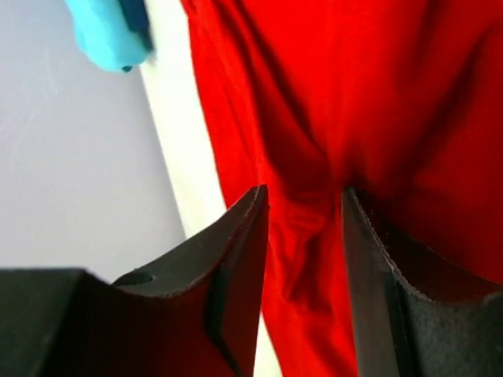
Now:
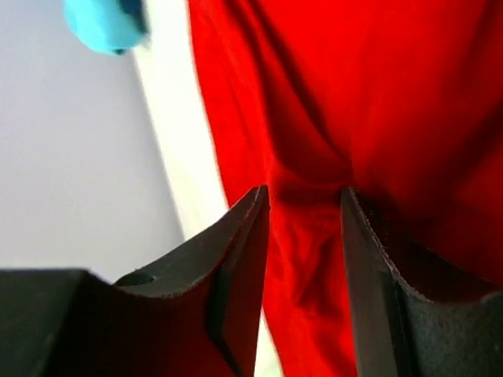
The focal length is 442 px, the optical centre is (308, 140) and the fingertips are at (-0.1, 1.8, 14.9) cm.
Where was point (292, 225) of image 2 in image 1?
[278, 222]
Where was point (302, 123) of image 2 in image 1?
[288, 124]
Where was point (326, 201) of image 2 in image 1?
[309, 199]
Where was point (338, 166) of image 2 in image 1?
[320, 163]
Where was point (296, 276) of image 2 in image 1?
[285, 272]
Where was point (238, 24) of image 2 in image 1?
[232, 35]
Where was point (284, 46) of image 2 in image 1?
[272, 53]
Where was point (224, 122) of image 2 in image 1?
[222, 129]
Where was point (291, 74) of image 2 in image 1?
[278, 79]
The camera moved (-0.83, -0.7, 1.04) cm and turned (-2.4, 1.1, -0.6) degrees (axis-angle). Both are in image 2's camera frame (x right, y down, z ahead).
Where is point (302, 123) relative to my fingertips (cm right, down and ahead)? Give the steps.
Match in image 1: (288, 124)
Lens distortion: small
Without the rotation = (288, 124) rotated by (2.4, -1.1, 0.6) degrees = (280, 105)
Disparity in x = 280 - 302 = -22 px
Pixels from centre = 280 - 308 = -28 px
Depth = (focal length * move right - pixels from centre * move ahead) / disparity = (442 * (-0.83) - (-28) * 1.04) / (-22) = (-366.86 - (-29.12)) / (-22) = -337.74 / (-22) = 15.4 cm
Right of the camera = (x - centre x) * depth / focal length = (302 - 308) * 15.4 / 442 = -0.2 cm
Down from the camera = (y - centre y) * depth / focal length = (123 - 140) * 15.4 / 442 = -0.6 cm
From the fingertips = (right, down, depth) - fingertips = (-0.2, -0.6, 15.4) - (-0.1, 1.8, 14.9) = (-0.1, -2.4, 0.5) cm
Between the fingers? no
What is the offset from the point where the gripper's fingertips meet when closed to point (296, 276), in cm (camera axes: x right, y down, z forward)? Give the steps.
Match in image 1: (285, 272)
Lens distortion: small
Without the rotation = (285, 272) rotated by (2.4, -1.1, 0.6) degrees = (276, 252)
Disparity in y = 252 - 276 = -24 px
Pixels from centre = 252 - 140 = 112 px
Depth = (focal length * move down - pixels from centre * move ahead) / disparity = (442 * (-0.7) - 112 * 1.04) / (-24) = (-309.4 - 116.48) / (-24) = -425.88 / (-24) = 17.7 cm
Right of the camera = (x - centre x) * depth / focal length = (296 - 308) * 17.7 / 442 = -0.5 cm
Down from the camera = (y - centre y) * depth / focal length = (276 - 140) * 17.7 / 442 = 5.4 cm
From the fingertips = (right, down, depth) - fingertips = (-0.5, 5.4, 17.7) - (-0.1, 1.8, 14.9) = (-0.4, 3.6, 2.8) cm
Between the fingers? no
